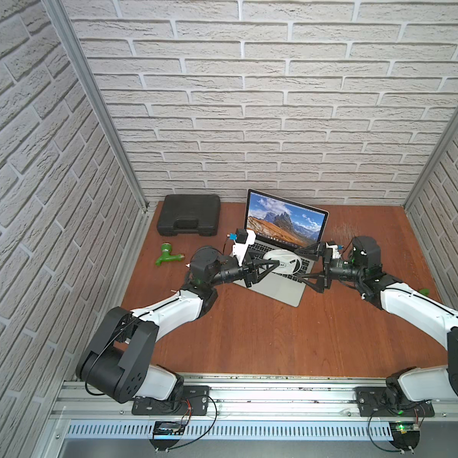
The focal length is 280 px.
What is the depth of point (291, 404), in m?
0.77
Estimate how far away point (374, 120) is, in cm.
96.3
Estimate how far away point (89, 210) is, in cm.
87.5
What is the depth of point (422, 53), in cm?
80.2
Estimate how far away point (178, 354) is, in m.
0.84
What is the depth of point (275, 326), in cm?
88.6
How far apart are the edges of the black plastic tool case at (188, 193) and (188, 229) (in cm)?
17.5
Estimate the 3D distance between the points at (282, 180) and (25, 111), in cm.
82.6
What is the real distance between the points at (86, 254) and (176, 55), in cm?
66.2
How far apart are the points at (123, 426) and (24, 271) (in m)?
0.46
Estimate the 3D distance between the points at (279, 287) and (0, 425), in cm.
75.6
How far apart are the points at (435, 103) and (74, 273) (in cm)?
125.4
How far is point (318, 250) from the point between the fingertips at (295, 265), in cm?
10.2
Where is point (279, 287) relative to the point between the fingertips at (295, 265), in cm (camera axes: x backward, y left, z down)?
-16.5, 3.6, 9.8
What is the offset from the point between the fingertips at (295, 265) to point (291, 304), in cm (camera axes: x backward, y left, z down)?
-13.0, -0.4, 14.8
